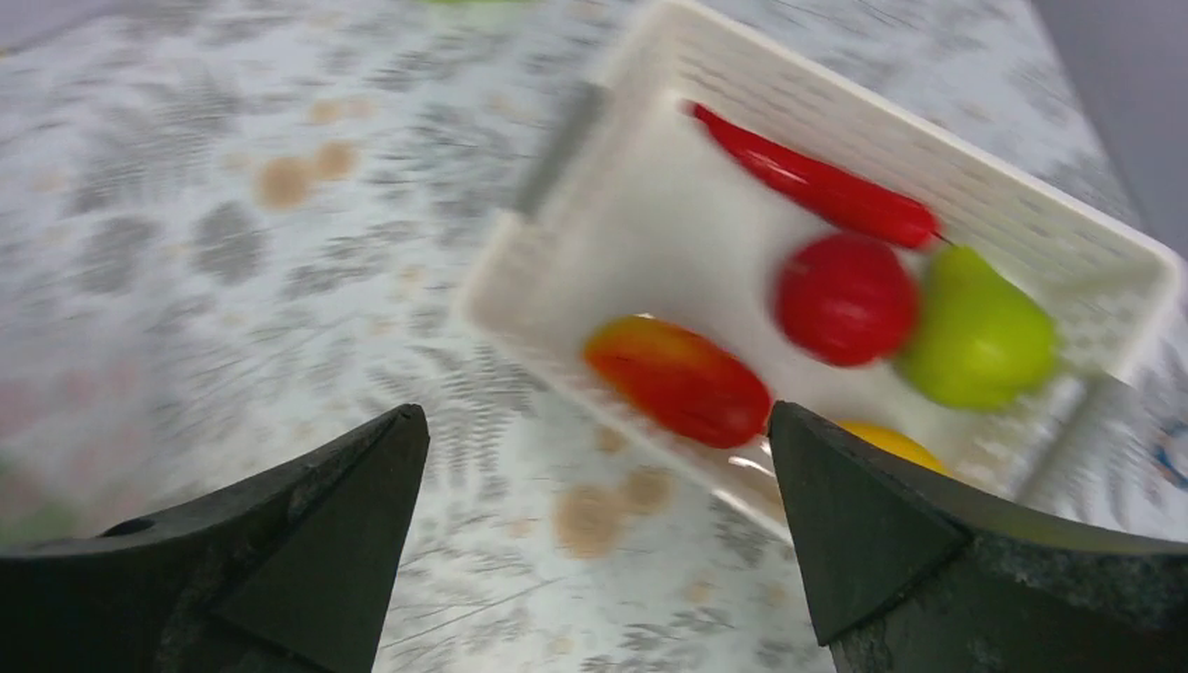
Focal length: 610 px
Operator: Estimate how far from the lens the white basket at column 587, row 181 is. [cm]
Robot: That's 37.7cm.
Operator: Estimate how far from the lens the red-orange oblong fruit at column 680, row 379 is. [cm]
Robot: That's 33.3cm.
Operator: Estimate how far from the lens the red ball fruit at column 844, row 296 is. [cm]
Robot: That's 30.5cm.
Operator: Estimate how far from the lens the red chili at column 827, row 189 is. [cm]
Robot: That's 35.5cm.
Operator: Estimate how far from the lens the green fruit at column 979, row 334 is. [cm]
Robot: That's 29.9cm.
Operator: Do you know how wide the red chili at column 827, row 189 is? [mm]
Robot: Maybe 27mm.
